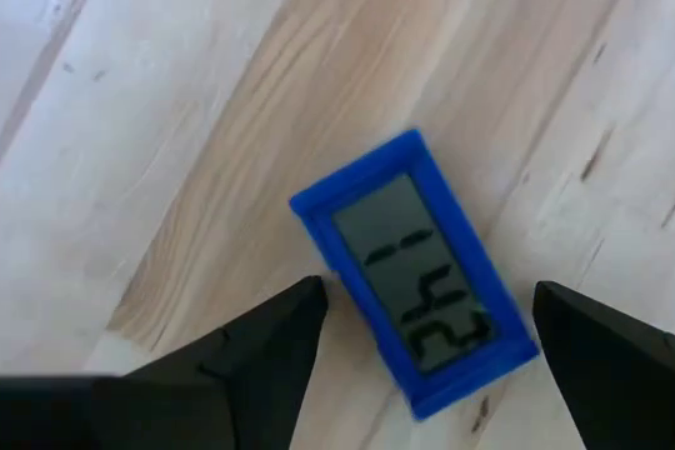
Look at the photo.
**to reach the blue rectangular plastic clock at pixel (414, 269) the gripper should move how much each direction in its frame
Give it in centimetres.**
0.5 left / 1.2 up / 0.8 back

